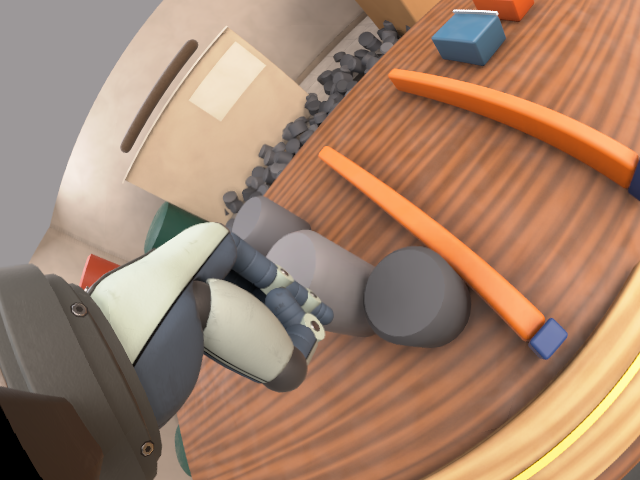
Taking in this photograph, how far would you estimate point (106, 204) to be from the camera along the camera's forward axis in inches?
98.59

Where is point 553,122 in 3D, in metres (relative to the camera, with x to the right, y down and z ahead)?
(0.229, -0.115, 0.182)

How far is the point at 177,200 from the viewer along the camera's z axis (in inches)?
83.79

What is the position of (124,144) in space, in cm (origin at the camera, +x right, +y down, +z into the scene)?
(-145.6, -71.1, 159.3)

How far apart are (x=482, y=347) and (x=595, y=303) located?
0.114 m

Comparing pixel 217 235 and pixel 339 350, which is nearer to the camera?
pixel 217 235

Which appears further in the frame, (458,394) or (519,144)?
(519,144)

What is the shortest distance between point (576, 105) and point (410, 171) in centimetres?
24.4

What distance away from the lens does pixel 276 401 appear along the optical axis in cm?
33.6

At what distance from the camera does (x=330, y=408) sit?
28.0cm

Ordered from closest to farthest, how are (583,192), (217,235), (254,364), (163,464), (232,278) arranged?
(254,364) → (217,235) → (232,278) → (583,192) → (163,464)

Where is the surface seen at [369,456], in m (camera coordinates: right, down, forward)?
(0.052, 0.229, 0.223)

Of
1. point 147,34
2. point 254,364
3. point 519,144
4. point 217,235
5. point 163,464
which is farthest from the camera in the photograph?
point 147,34

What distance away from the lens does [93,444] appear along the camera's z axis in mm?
21

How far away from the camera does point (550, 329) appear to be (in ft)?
0.423

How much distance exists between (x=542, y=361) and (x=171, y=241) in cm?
27.1

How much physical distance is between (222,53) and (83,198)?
231.3cm

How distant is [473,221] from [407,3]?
196.2cm

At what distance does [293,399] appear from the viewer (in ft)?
1.047

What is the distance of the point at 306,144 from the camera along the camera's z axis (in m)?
0.537

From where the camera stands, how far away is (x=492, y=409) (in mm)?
173

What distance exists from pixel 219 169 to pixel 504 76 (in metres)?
2.211

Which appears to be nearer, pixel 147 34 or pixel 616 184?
pixel 616 184
